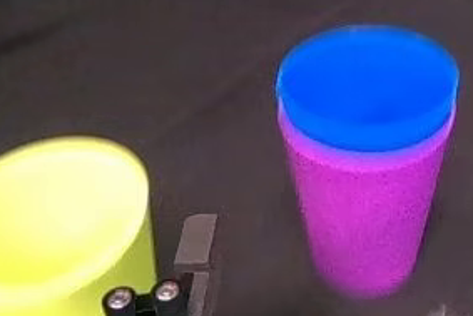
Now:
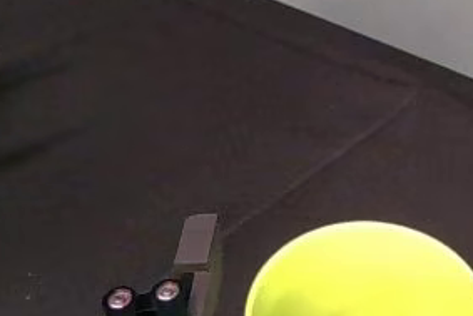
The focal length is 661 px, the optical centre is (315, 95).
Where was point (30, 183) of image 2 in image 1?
[41, 60]
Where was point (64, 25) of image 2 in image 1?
out of view
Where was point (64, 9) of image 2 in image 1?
out of view
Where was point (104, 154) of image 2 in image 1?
[104, 36]
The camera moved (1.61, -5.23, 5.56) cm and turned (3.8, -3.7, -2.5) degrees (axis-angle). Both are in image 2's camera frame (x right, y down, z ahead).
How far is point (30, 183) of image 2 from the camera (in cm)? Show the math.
Match in image 1: (41, 60)
Lens distortion: small
Without the rotation = (41, 60) rotated by (-3.8, 3.7, 2.5) degrees = (91, 93)
Parallax in y = 93 - 183 = -90 px
Pixels from centre = 93 - 95 = -2 px
Depth = (focal length × move down - pixels from centre × move ahead) / parallax = (661 × (-5.23) - (-2) × 5.56) / (-90) = (-3457.03 - (-11.12)) / (-90) = -3445.91 / (-90) = 38.3 cm
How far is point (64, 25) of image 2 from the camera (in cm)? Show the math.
Match in image 1: out of view, so can't triangulate
Estimated depth ≈ 55.6 cm
